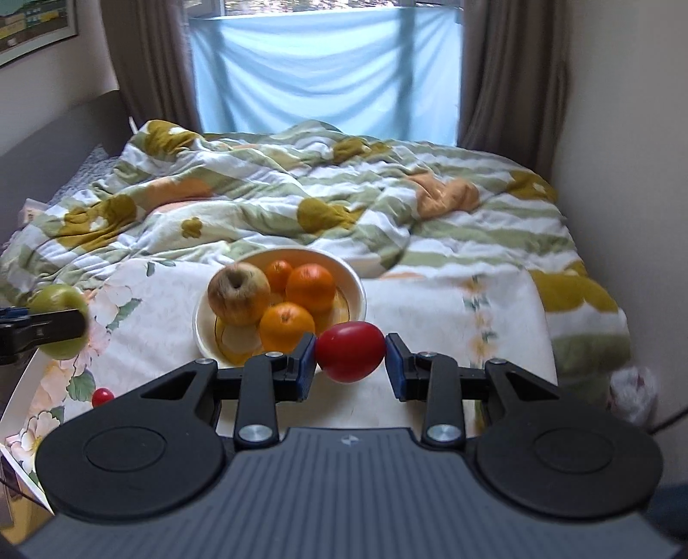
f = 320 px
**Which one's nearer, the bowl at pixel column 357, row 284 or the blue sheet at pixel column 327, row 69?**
The bowl.

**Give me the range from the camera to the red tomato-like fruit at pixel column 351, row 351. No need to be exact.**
12 cm.

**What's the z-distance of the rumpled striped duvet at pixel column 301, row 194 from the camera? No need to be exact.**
83 cm.

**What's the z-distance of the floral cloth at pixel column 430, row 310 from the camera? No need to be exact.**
37 cm.

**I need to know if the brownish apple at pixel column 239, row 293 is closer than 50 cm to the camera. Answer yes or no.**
Yes.

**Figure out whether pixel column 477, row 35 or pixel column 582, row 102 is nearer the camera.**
Pixel column 582, row 102.

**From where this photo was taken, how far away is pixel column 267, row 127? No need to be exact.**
148 cm.

